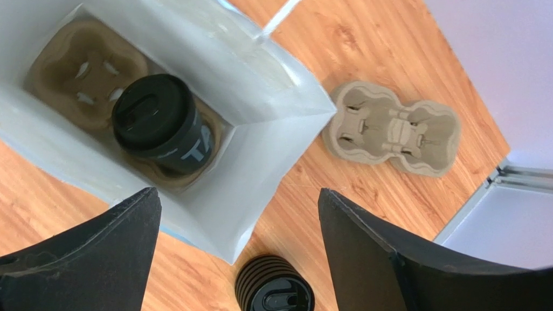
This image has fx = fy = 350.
Is the takeout coffee narrow enough for a parallel gripper with a 110 millimeters stroke? -> yes
Right or left: which way would the takeout coffee need to move to be horizontally centred in the frame? -> right
